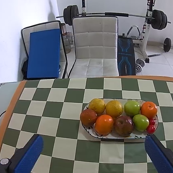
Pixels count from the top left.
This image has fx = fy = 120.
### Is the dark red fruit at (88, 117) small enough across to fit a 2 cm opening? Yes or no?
no

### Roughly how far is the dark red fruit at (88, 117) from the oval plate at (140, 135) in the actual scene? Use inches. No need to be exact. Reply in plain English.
The 3D distance between the dark red fruit at (88, 117) and the oval plate at (140, 135) comes to 7 in.

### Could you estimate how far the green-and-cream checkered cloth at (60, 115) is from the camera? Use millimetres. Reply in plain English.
The camera is separated from the green-and-cream checkered cloth at (60, 115) by 465 mm.

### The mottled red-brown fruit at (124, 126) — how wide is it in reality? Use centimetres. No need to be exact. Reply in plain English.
To grasp the mottled red-brown fruit at (124, 126), the gripper must open about 6 cm.

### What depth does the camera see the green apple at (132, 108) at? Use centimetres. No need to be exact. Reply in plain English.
Looking through the camera, the green apple at (132, 108) is about 41 cm away.

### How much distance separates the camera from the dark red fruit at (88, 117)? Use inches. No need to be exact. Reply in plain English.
Measured from the camera, the dark red fruit at (88, 117) is 15 in away.

